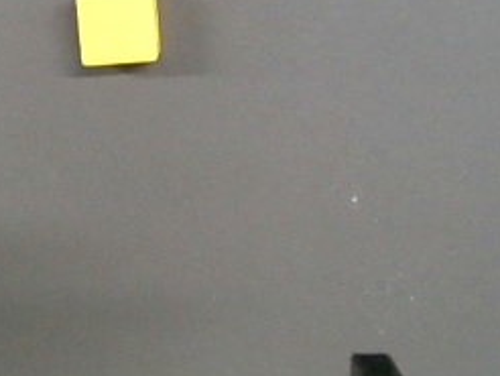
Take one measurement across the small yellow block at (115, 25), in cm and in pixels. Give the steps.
True size: about 5.2 cm
Edge pixels: (77, 28), (156, 23)
Apparent size = sqrt((156 - 77)^2 + (28 - 23)^2) = 79 px
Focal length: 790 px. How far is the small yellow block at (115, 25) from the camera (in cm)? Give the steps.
Depth = focal length * true size / apparent size = 790 * 5.2 / 79 = 52.0 cm
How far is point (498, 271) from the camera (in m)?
0.575
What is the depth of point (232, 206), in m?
0.576
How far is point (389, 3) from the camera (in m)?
0.553
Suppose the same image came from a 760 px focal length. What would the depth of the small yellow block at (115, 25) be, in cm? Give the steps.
Depth = focal length * true size / apparent size = 760 * 5.2 / 79 = 50.0 cm
